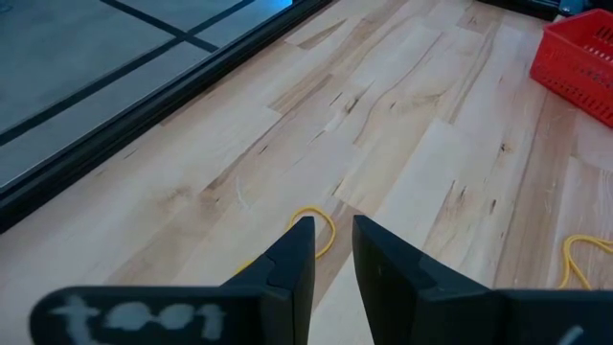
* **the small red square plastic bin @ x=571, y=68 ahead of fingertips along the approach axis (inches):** 10
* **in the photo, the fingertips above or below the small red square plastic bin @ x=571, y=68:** below
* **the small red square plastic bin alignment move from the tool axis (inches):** 11 right, 2 up
